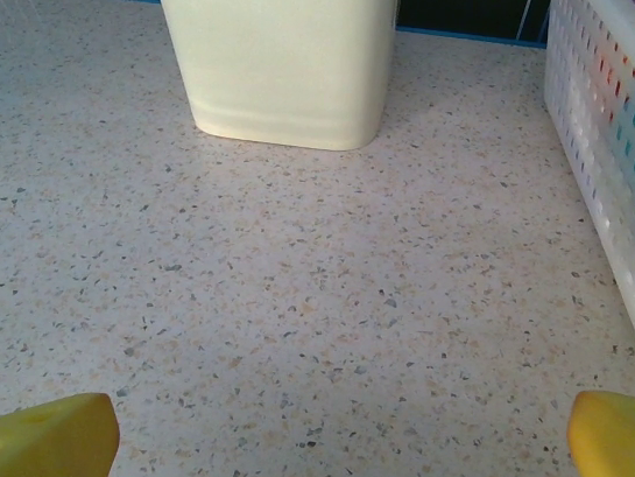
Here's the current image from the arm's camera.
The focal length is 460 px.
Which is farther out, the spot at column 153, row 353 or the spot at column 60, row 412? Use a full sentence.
Between the spot at column 153, row 353 and the spot at column 60, row 412, the one lying at greater depth is the spot at column 153, row 353.
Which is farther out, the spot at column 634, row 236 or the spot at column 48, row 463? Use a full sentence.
Between the spot at column 634, row 236 and the spot at column 48, row 463, the one lying at greater depth is the spot at column 634, row 236.
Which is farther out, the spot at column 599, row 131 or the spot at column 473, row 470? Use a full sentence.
Between the spot at column 599, row 131 and the spot at column 473, row 470, the one lying at greater depth is the spot at column 599, row 131.
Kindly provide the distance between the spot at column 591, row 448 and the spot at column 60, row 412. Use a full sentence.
Between the spot at column 591, row 448 and the spot at column 60, row 412, the distance is 9.9 centimetres.
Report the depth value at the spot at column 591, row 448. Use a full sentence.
The camera sees the spot at column 591, row 448 at a depth of 8.4 centimetres.
